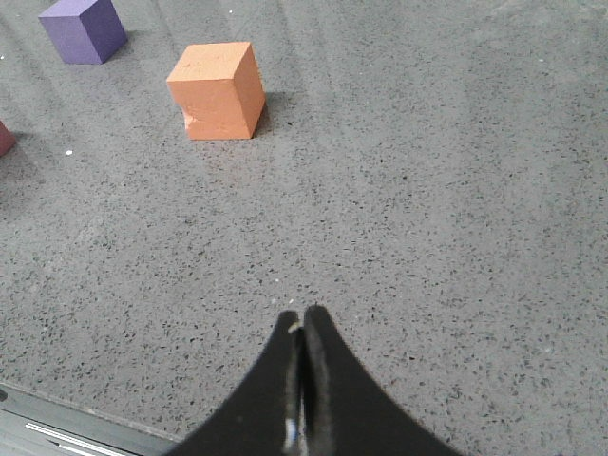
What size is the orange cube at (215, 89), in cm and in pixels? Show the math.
Actual size ≈ 8.4 cm
Endpoints: (213, 43), (218, 139)
Size in the image = sqrt((218 - 213)^2 + (139 - 43)^2) = 96 px
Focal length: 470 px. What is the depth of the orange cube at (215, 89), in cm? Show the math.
Depth = focal length * actual size / size in the image = 470 * 8.4 / 96 = 41.1 cm
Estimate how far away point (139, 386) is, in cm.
27.5
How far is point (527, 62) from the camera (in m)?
0.43
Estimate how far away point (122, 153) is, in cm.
43.6
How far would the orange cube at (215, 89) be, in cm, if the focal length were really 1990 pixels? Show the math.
Depth = focal length * actual size / size in the image = 1990 * 8.4 / 96 = 174.1 cm
